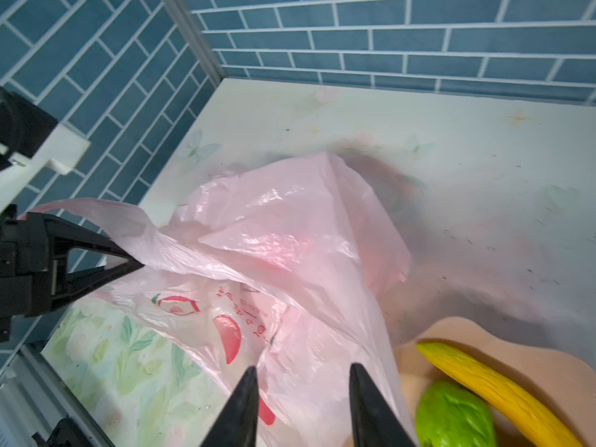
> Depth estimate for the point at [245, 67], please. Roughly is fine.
~0.66 metres.
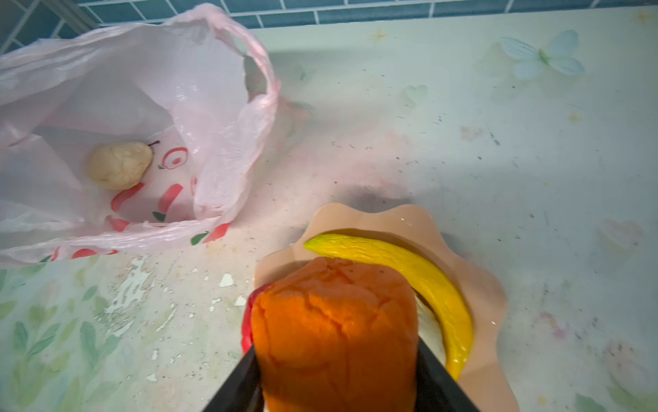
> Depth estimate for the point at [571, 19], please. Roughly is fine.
~0.36 metres.
